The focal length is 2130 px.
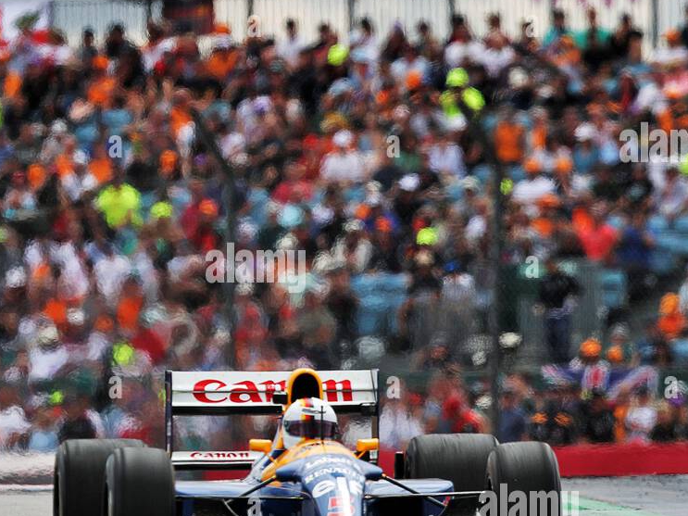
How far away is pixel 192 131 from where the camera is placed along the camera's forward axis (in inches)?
932

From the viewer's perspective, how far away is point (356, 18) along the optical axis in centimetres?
2727

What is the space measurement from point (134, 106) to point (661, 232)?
21.5 feet

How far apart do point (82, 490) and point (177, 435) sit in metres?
7.79

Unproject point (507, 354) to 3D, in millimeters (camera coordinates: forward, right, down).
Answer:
(20049, 1539, 905)

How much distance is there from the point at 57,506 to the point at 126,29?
15.1m

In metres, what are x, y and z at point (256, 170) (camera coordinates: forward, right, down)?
(23.03, -0.95, -0.94)

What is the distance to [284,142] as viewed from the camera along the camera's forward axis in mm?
23767

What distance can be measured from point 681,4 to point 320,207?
7.19m

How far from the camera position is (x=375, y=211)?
22.6 metres

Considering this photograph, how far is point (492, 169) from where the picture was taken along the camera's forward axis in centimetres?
1922

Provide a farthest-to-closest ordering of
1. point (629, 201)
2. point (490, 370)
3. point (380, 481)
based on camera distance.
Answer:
point (629, 201), point (490, 370), point (380, 481)

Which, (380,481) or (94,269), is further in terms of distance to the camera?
(94,269)

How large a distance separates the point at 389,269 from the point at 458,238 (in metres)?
0.80

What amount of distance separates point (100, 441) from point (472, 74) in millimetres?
14308

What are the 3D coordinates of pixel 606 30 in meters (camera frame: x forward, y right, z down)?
(26.61, 3.24, -2.82)

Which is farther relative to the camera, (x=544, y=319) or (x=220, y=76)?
(x=220, y=76)

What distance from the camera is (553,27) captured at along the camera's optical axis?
26.3 metres

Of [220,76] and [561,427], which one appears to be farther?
[220,76]

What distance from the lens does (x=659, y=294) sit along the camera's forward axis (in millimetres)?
21743

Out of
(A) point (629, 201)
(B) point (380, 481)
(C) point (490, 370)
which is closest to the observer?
(B) point (380, 481)

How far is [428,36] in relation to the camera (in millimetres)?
26392

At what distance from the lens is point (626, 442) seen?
19871 mm
